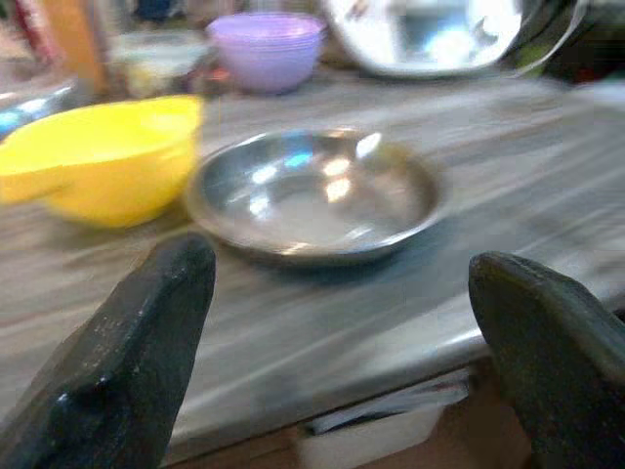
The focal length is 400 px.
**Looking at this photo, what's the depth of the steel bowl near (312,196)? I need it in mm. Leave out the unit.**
278

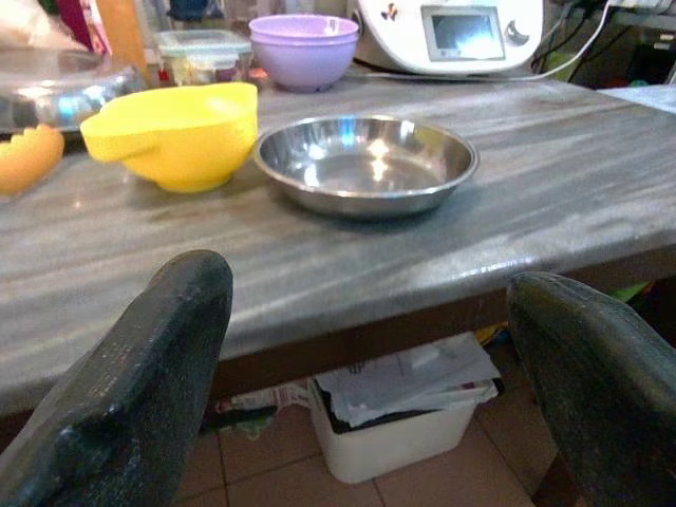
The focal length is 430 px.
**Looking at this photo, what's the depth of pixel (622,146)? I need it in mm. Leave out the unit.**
419

